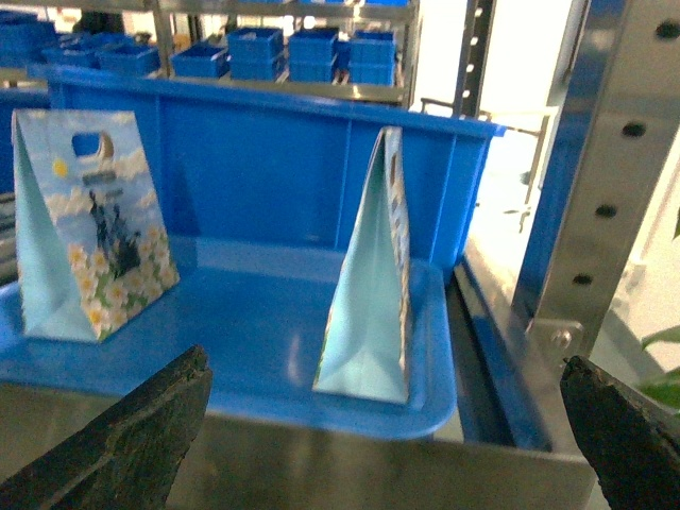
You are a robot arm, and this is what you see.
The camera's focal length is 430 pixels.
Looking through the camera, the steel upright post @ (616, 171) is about 0.253 metres away.
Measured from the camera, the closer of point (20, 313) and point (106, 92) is point (20, 313).
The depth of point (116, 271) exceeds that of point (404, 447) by 0.128 metres.
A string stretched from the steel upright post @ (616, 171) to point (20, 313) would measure 0.410 metres.
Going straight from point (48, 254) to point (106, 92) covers 0.213 metres.
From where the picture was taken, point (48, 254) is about 0.278 metres away.
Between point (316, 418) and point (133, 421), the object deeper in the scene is point (316, 418).
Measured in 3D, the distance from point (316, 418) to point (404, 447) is 0.043 metres.
